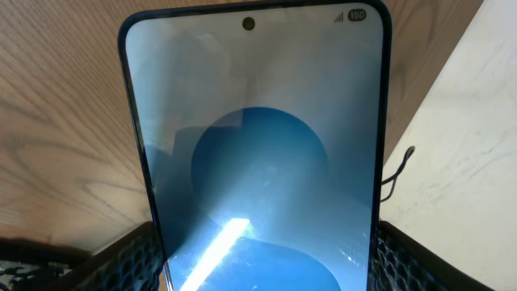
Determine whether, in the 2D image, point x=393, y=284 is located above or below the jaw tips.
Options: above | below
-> below
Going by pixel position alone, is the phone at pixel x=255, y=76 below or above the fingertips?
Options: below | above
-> above
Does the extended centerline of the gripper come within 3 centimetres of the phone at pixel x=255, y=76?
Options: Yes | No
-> No
